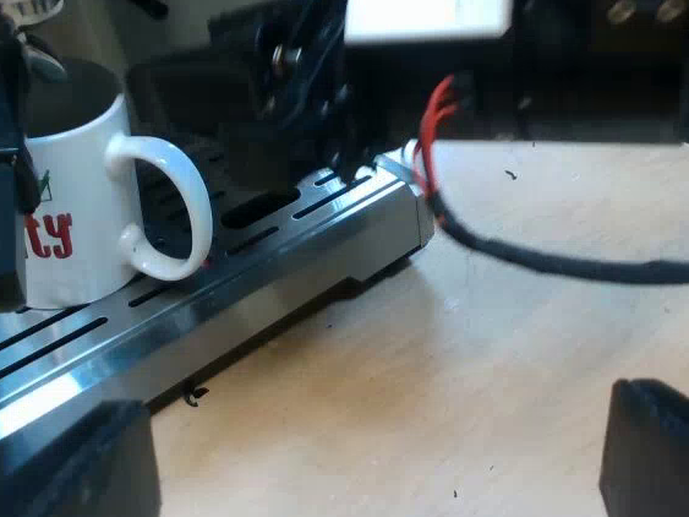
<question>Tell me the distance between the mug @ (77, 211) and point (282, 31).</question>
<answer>about 133 mm</answer>
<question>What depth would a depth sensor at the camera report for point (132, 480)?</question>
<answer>about 108 mm</answer>
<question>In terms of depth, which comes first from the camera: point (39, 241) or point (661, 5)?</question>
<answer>point (661, 5)</answer>
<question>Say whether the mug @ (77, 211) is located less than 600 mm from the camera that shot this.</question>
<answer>yes</answer>
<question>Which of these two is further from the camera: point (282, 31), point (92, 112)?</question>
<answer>point (92, 112)</answer>
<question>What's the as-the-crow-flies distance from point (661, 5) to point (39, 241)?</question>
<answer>about 260 mm</answer>
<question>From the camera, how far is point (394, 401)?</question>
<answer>about 402 mm</answer>
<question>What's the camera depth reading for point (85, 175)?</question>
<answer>about 320 mm</answer>
